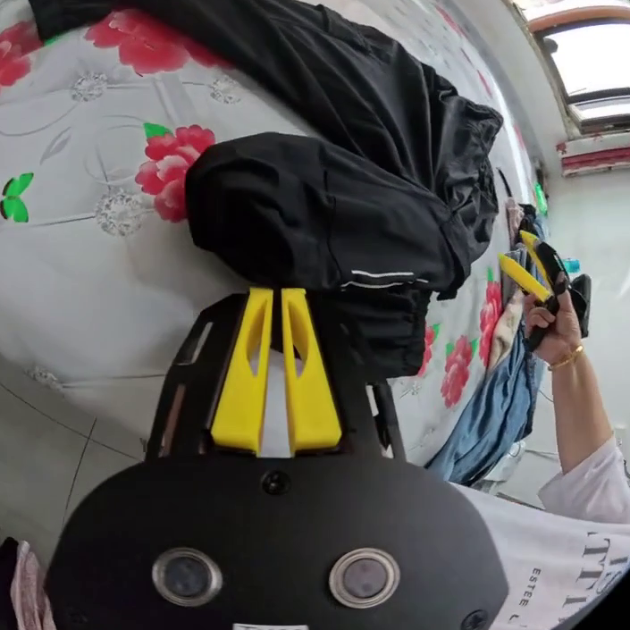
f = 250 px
Looking at this photo, what's the depth of the point at column 499, row 278 in cm? Format: JSON

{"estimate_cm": 48.8}

What's the distance from my viewpoint to the point at column 243, row 281 in cm? Format: JSON

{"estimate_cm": 15.9}

Judging from the image, how far is the point at column 243, row 281 from the point at column 95, row 411 in cm? Format: JSON

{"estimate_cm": 13.2}

Can you tell me which is farther away, the point at column 441, row 345 or the point at column 132, row 298? Format: JSON

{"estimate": "point at column 441, row 345"}

Tell me the distance from the viewpoint to the point at column 120, row 407. Give it in cm. Format: JSON

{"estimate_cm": 12.1}

Estimate the camera's range to the point at column 90, row 277. Give it in cm. Format: JSON

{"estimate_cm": 10.4}

Estimate the camera's range to the point at column 95, row 411. Give it in cm. Format: JSON

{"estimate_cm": 11.2}

